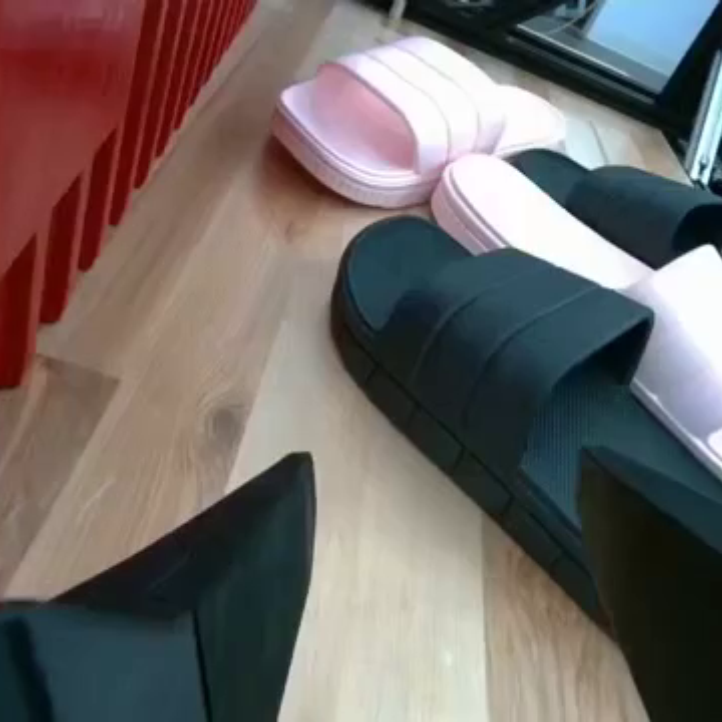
If a depth image from this camera shows near things brighter, would the black slide at (490, 343) appear brighter than the pink slide at (400, 109)?
=> Yes
Suppose a depth-based mist overlay is applied to the picture. Which of the black slide at (490, 343) or the pink slide at (400, 109) would be hidden less by the mist?
=> The black slide
Which side of the black slide at (490, 343) would you tap to send it toward the middle of the picture, right or left?
=> Right
